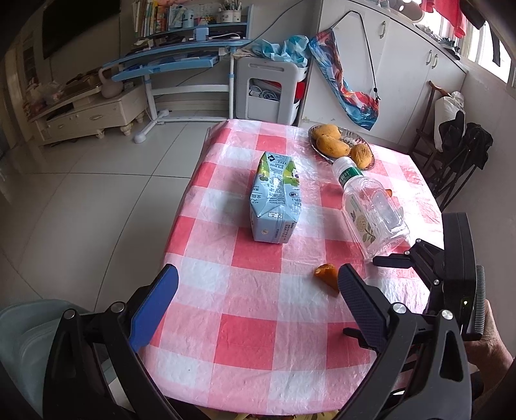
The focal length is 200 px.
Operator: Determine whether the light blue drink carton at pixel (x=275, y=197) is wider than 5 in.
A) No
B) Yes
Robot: A)
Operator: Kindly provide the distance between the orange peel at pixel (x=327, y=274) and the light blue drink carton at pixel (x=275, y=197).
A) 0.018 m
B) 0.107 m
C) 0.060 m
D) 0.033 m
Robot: B)
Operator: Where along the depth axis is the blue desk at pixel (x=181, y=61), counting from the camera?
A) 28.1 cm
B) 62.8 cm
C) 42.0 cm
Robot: B)
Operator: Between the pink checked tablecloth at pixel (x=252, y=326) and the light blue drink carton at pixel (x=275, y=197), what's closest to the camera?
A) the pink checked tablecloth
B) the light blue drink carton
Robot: A)
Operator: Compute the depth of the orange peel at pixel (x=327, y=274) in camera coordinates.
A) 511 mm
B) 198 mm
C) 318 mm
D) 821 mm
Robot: B)
